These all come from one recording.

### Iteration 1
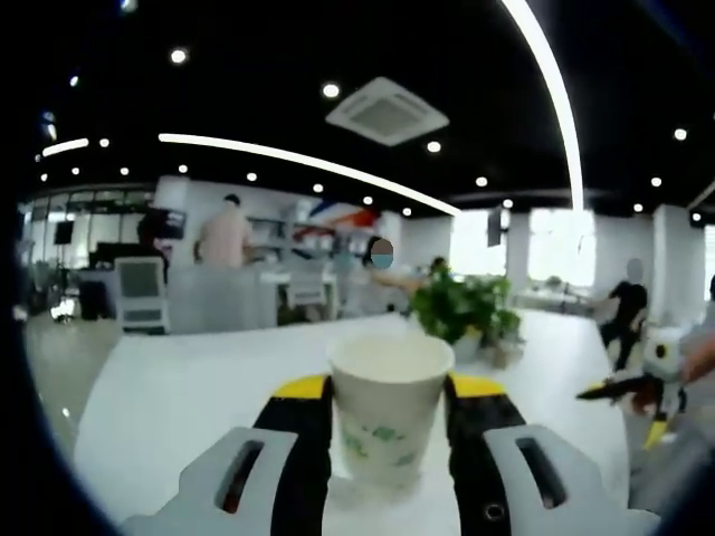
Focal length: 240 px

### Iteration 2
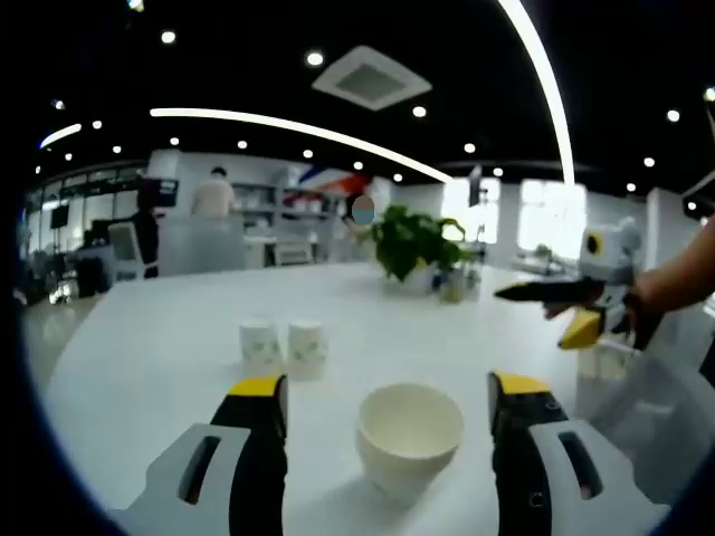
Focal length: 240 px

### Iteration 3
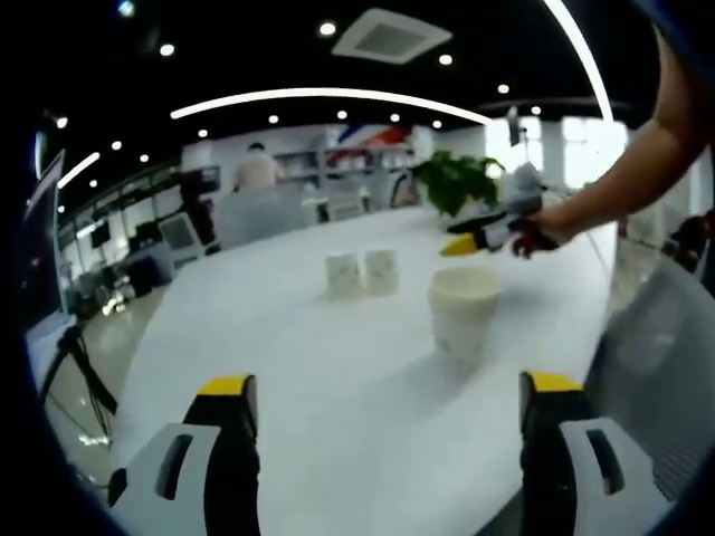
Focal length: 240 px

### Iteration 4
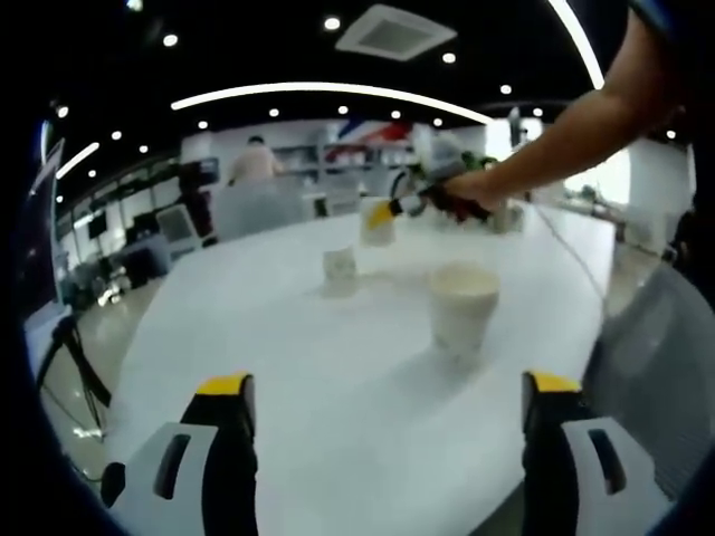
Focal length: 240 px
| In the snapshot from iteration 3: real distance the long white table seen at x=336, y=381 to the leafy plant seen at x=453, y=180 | 0.69 m |
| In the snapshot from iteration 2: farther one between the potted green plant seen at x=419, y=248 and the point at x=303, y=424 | The potted green plant seen at x=419, y=248 |
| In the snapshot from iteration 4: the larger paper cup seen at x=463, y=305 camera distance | 0.19 m |
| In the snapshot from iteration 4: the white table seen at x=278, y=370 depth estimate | 0.25 m |
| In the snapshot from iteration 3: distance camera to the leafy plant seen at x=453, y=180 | 0.71 m |
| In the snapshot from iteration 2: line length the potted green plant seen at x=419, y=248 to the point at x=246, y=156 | 5.18 m |
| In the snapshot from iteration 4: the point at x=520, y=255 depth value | 0.57 m |
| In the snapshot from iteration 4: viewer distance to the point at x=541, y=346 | 0.25 m |
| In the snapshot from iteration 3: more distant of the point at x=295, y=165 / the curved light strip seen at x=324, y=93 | The point at x=295, y=165 |
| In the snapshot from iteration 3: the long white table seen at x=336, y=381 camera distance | 0.25 m |
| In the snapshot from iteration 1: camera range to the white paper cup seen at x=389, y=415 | 0.09 m |
